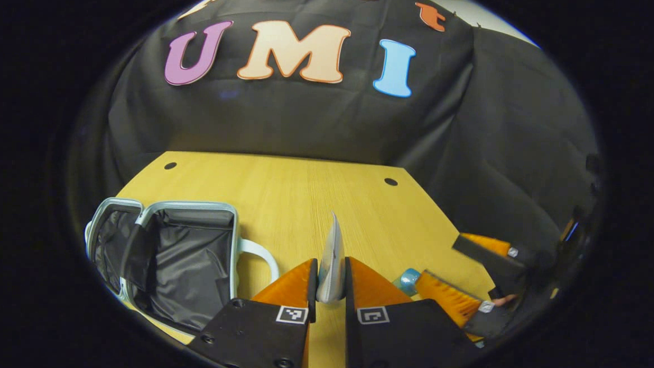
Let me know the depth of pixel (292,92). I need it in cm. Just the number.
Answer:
50.9
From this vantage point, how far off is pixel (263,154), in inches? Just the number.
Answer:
25.3
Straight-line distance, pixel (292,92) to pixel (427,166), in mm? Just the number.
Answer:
663
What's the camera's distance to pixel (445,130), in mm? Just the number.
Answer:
667
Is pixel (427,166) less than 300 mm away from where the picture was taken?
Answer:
no
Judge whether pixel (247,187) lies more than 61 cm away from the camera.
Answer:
no
